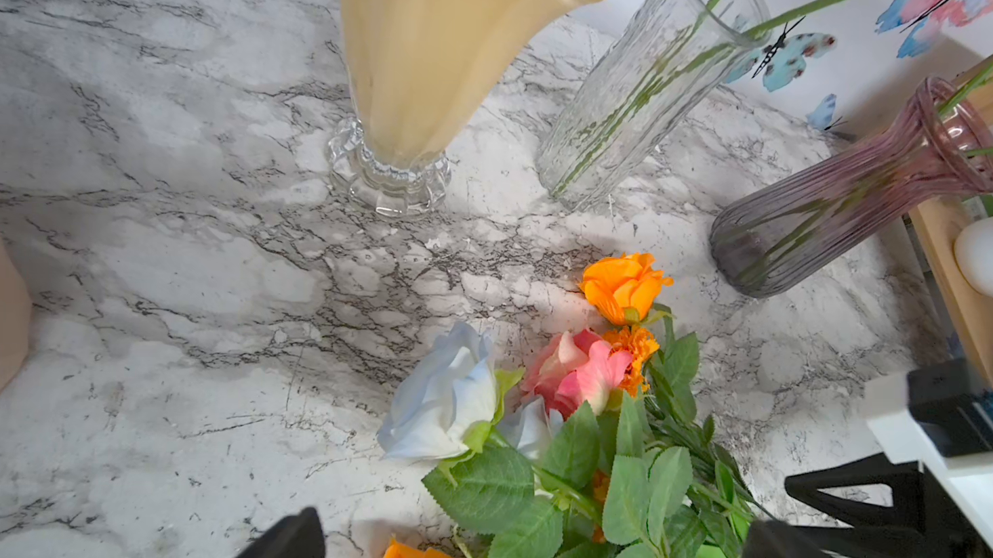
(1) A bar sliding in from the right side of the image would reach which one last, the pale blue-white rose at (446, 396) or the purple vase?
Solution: the pale blue-white rose
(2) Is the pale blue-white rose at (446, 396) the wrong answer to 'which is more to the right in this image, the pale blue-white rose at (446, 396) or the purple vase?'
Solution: yes
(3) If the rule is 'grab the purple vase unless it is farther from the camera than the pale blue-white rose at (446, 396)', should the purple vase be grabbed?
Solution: no
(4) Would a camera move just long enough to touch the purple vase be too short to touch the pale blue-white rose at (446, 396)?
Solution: no
